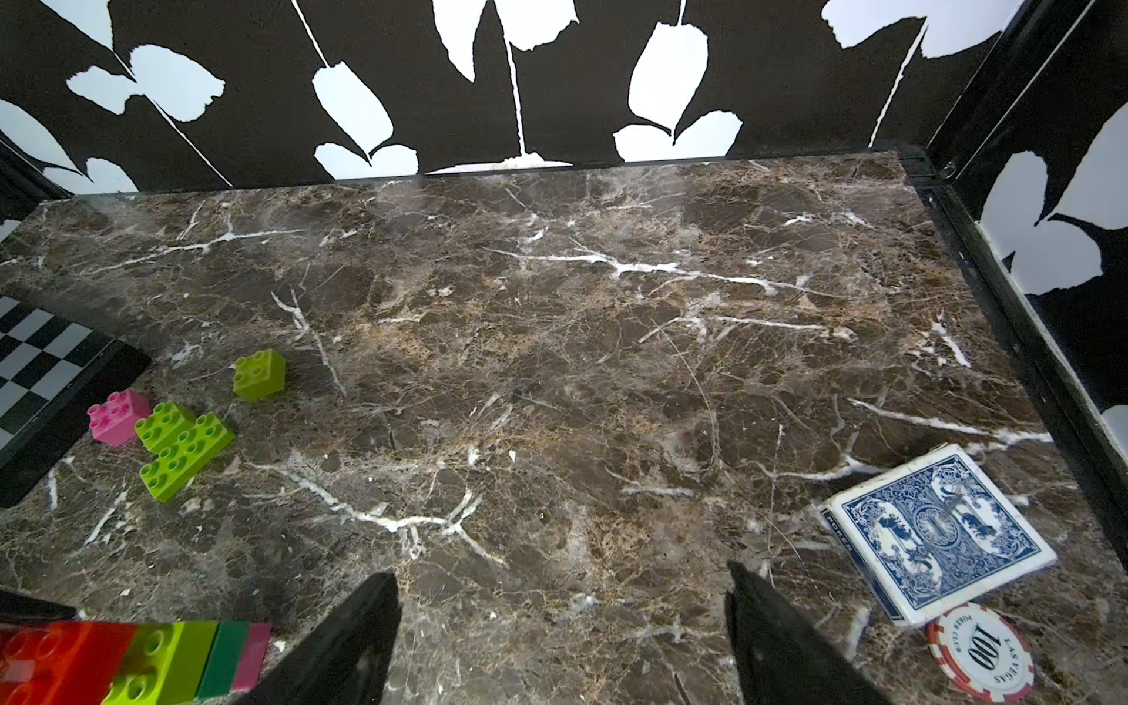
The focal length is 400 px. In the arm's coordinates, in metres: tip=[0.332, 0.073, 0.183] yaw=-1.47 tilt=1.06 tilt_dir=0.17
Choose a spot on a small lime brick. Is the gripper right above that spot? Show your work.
Small lime brick: at (260, 374)
Going straight down, the gripper lands at: (593, 626)
Gap right in the image ≈ -0.276 m
Gap up in the image ≈ 0.168 m
Image right, in the arm's axes = (cos(yaw), sin(yaw)) = (cos(-1.47), sin(-1.47)) = (0.101, -0.995)
Image up, in the arm's axes = (-sin(yaw), cos(yaw)) = (0.995, 0.101)
Move = gap right · image right + gap up · image up = -0.276 · (0.101, -0.995) + 0.168 · (0.995, 0.101) = (0.139, 0.292) m
Target = tip + move = (0.332, 0.073) + (0.139, 0.292) = (0.471, 0.365) m
Length of the move = √(0.139² + 0.292²) = 0.323 m
Lined up (within 0.02 m)? 0.323 ≥ 0.02, so no
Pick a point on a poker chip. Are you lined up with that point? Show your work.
Poker chip: at (979, 657)
Going straight down, the gripper lands at: (593, 626)
Gap right in the image ≈ 0.203 m
Gap up in the image ≈ -0.011 m
Image right, in the arm's axes = (cos(yaw), sin(yaw)) = (cos(-1.47), sin(-1.47)) = (0.101, -0.995)
Image up, in the arm's axes = (-sin(yaw), cos(yaw)) = (0.995, 0.101)
Move = gap right · image right + gap up · image up = 0.203 · (0.101, -0.995) + (-0.011) · (0.995, 0.101) = (0.010, -0.203) m
Target = tip + move = (0.332, 0.073) + (0.010, -0.203) = (0.342, -0.130) m
Length of the move = √(0.010² + (-0.203)²) = 0.203 m
Lined up (within 0.02 m)? 0.203 ≥ 0.02, so no
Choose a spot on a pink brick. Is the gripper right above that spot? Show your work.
Pink brick: at (120, 416)
Going straight down, the gripper lands at: (593, 626)
Gap right in the image ≈ -0.392 m
Gap up in the image ≈ 0.136 m
Image right, in the arm's axes = (cos(yaw), sin(yaw)) = (cos(-1.47), sin(-1.47)) = (0.101, -0.995)
Image up, in the arm's axes = (-sin(yaw), cos(yaw)) = (0.995, 0.101)
Move = gap right · image right + gap up · image up = -0.392 · (0.101, -0.995) + 0.136 · (0.995, 0.101) = (0.096, 0.404) m
Target = tip + move = (0.332, 0.073) + (0.096, 0.404) = (0.428, 0.477) m
Length of the move = √(0.096² + 0.404²) = 0.415 m
Lined up (within 0.02 m)? 0.415 ≥ 0.02, so no
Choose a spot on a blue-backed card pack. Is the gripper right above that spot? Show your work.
Blue-backed card pack: at (939, 537)
Going straight down, the gripper lands at: (593, 626)
Gap right in the image ≈ 0.199 m
Gap up in the image ≈ 0.040 m
Image right, in the arm's axes = (cos(yaw), sin(yaw)) = (cos(-1.47), sin(-1.47)) = (0.101, -0.995)
Image up, in the arm's axes = (-sin(yaw), cos(yaw)) = (0.995, 0.101)
Move = gap right · image right + gap up · image up = 0.199 · (0.101, -0.995) + 0.040 · (0.995, 0.101) = (0.060, -0.194) m
Target = tip + move = (0.332, 0.073) + (0.060, -0.194) = (0.392, -0.121) m
Length of the move = √(0.060² + (-0.194)²) = 0.203 m
Lined up (within 0.02 m)? 0.203 ≥ 0.02, so no
